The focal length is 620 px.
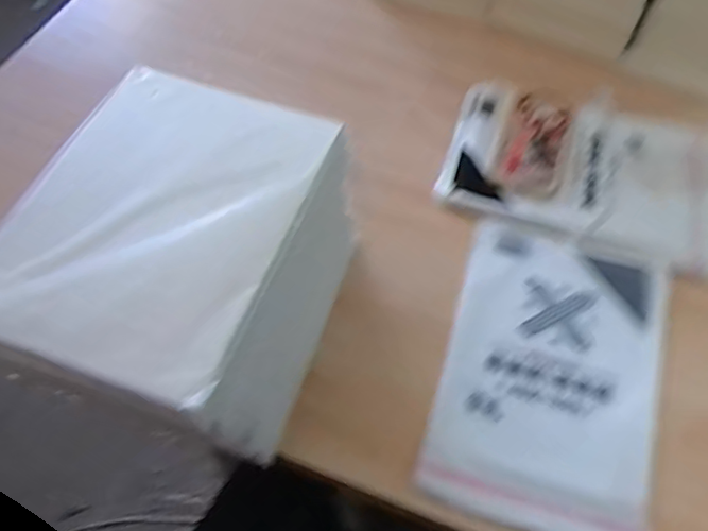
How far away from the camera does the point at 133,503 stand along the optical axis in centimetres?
127.3

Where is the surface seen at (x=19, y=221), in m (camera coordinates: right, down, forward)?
(-0.223, -0.029, 0.417)

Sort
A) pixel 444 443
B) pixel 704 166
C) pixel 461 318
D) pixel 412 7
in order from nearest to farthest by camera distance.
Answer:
pixel 444 443, pixel 461 318, pixel 704 166, pixel 412 7

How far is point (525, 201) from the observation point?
737 millimetres

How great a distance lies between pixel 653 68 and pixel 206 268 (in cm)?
75.0

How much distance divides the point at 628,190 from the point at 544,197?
0.339ft

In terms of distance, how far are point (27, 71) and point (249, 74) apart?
0.965 feet

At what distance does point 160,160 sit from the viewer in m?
0.46

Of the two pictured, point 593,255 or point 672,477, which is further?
point 593,255

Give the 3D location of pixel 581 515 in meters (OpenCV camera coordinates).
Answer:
(0.201, 0.221, 0.550)

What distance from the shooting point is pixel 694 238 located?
70.9 centimetres

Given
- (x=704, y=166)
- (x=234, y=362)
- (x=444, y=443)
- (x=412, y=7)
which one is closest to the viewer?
(x=234, y=362)

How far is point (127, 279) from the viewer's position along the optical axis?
1.326ft

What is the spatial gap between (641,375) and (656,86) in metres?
0.48

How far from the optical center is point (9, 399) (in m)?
1.11

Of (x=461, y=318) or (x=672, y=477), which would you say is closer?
(x=672, y=477)

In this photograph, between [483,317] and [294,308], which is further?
[483,317]

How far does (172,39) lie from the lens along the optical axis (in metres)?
0.86

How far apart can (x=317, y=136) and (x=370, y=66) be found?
422 mm

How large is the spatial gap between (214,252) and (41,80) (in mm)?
600

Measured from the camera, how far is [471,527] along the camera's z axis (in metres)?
0.55

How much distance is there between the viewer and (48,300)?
391 mm

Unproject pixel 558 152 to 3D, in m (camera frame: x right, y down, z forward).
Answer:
(0.254, -0.140, 0.771)
